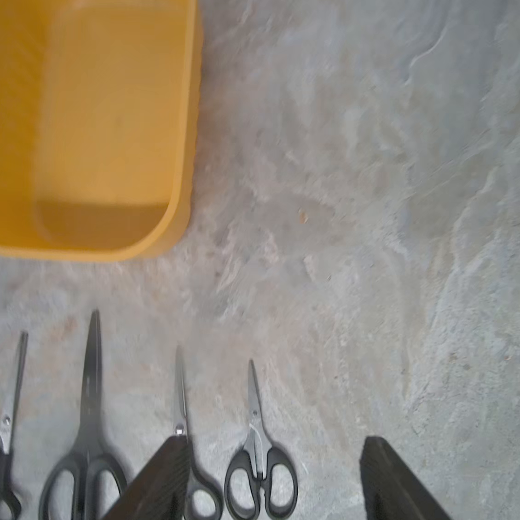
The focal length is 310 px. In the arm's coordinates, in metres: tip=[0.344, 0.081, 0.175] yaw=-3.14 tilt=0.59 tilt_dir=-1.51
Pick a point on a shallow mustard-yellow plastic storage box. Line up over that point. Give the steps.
Shallow mustard-yellow plastic storage box: pixel (70, 158)
Spot straight below the gripper: (282, 363)
Error right in the image ≈ -0.194 m
Error up in the image ≈ 0.167 m
Image right, in the arm's axes = (cos(yaw), sin(yaw)) = (cos(-3.14), sin(-3.14)) = (-1.000, -0.002)
Image up, in the arm's axes = (-sin(yaw), cos(yaw)) = (0.002, -1.000)
Move = error right × image right + error up × image up = -0.194 × (-1.000, -0.002) + 0.167 × (0.002, -1.000) = (0.194, -0.167) m
New position = tip + move = (0.344, 0.081) + (0.194, -0.167) = (0.538, -0.086) m
Distance to move = √(0.194² + (-0.167)²) = 0.256 m
Lined up before the move (within 0.02 m)? 0.256 ≥ 0.02, so no
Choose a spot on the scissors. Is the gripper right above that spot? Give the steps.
Scissors: pixel (89, 460)
Spot straight below the gripper: (282, 363)
Error right in the image ≈ -0.161 m
Error up in the image ≈ -0.077 m
Image right, in the arm's axes = (cos(yaw), sin(yaw)) = (cos(-3.14), sin(-3.14)) = (-1.000, -0.002)
Image up, in the arm's axes = (-sin(yaw), cos(yaw)) = (0.002, -1.000)
Move = error right × image right + error up × image up = -0.161 × (-1.000, -0.002) + (-0.077) × (0.002, -1.000) = (0.161, 0.077) m
New position = tip + move = (0.344, 0.081) + (0.161, 0.077) = (0.505, 0.158) m
Distance to move = √(0.161² + 0.077²) = 0.178 m
Lined up (within 0.02 m)? 0.178 ≥ 0.02, so no
